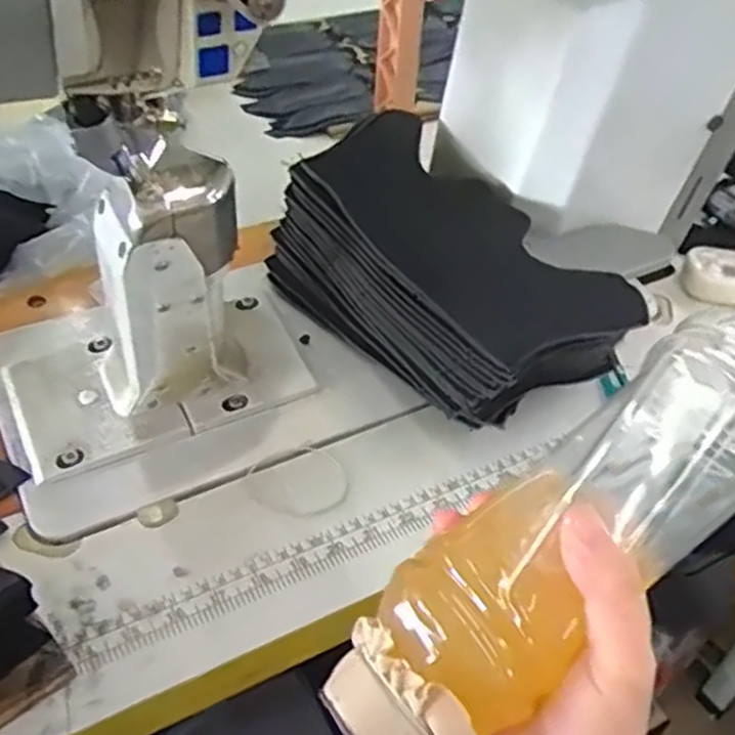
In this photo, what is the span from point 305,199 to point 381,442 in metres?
0.18

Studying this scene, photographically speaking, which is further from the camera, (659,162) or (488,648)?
(659,162)

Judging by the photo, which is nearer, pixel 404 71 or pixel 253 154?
pixel 404 71

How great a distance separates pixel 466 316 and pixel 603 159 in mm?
152

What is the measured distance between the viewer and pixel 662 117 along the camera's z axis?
0.54 metres

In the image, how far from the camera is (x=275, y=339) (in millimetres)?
581

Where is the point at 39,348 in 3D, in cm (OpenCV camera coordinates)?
(-23.0, -1.3, 55.1)

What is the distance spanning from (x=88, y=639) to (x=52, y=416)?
5.99 inches

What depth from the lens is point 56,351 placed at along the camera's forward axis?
1.805 ft

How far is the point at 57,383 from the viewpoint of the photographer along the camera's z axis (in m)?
0.53

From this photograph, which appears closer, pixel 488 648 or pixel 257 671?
pixel 488 648

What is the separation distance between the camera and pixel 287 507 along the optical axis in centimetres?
50.6

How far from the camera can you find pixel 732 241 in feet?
2.40

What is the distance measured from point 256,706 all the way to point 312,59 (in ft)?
2.61

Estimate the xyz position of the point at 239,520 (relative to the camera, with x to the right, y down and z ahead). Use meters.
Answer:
(-0.081, 0.097, 0.497)

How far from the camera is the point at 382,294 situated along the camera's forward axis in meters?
0.53

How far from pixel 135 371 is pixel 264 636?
0.18 m

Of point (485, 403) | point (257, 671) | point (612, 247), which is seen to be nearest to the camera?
point (257, 671)

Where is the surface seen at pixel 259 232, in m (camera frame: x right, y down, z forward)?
(-0.089, -0.111, 0.649)

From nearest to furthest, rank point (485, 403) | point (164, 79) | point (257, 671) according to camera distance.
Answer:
1. point (164, 79)
2. point (257, 671)
3. point (485, 403)

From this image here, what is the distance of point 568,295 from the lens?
20.12 inches

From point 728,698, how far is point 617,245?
905 mm

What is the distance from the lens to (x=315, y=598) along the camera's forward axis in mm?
452
